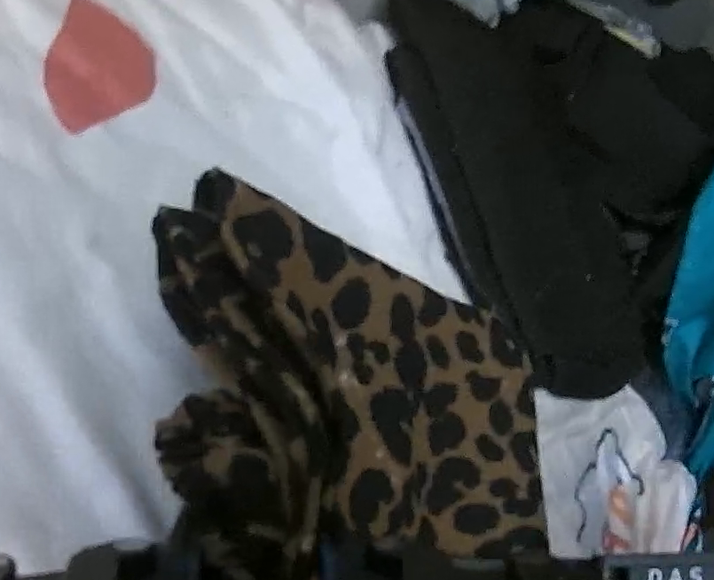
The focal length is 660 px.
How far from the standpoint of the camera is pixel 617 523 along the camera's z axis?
0.43m

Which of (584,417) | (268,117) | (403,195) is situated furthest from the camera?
(584,417)

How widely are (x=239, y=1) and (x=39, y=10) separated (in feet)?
0.39

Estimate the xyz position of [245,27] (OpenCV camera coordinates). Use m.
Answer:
(-0.055, -0.142, 0.327)

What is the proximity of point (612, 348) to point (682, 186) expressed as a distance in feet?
0.75

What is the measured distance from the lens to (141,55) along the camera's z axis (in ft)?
0.90

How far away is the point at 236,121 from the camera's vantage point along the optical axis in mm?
303

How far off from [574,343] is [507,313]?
68 mm

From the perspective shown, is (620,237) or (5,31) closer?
(5,31)

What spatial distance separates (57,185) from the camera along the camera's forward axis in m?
0.22

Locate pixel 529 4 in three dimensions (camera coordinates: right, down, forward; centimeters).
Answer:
(17.9, -28.4, 59.3)

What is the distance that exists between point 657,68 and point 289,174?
0.56m

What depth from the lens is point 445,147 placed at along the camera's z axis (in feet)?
1.33

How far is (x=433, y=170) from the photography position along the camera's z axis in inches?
15.42

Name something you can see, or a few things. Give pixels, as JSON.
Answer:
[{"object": "leopard-print garment", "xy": [387, 374]}]

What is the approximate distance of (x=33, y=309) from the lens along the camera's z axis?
0.19m

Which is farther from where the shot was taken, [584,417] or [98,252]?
[584,417]

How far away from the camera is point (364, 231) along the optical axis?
33.6cm
